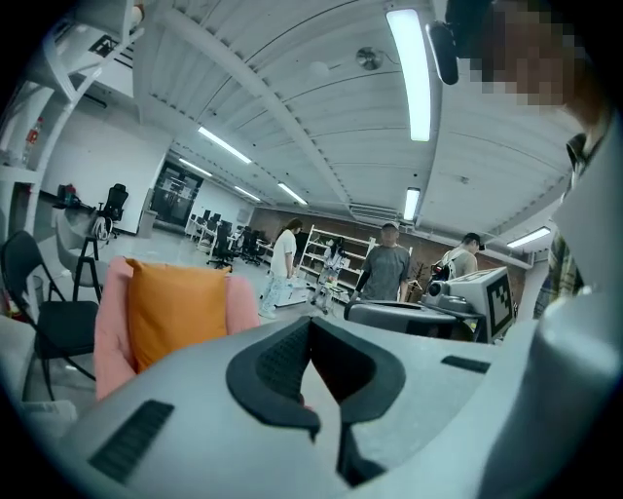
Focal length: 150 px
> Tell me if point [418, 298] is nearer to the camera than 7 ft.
no
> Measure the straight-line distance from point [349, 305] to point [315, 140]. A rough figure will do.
9 ft
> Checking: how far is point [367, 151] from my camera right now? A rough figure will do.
7 ft
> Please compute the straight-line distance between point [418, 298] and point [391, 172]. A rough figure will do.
10 ft
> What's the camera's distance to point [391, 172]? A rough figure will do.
8 ft
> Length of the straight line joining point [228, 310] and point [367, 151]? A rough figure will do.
9 ft
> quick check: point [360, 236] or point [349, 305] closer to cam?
point [349, 305]
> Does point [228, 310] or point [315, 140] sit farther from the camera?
point [315, 140]
